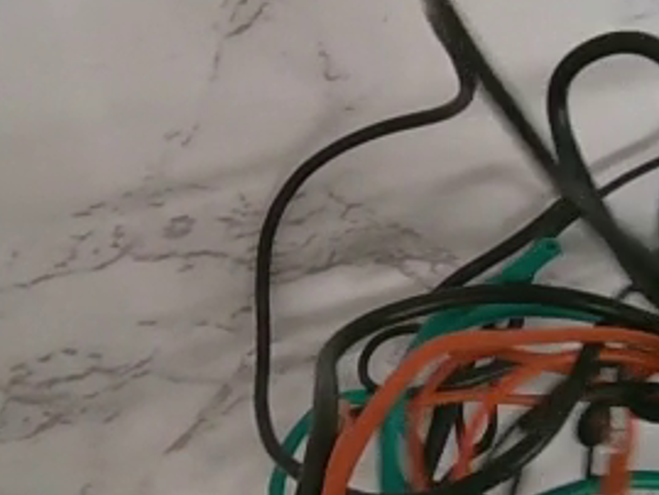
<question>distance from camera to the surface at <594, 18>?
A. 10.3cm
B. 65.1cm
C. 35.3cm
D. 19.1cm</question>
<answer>D.</answer>
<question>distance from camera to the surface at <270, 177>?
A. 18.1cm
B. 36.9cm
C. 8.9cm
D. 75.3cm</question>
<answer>A.</answer>
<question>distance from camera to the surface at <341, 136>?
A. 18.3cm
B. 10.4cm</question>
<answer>A.</answer>
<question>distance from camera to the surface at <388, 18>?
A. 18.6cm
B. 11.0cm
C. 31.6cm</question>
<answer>A.</answer>
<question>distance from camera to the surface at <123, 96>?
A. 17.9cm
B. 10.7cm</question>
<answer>A.</answer>
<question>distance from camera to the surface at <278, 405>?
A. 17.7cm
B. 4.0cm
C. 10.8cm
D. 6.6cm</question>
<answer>A.</answer>
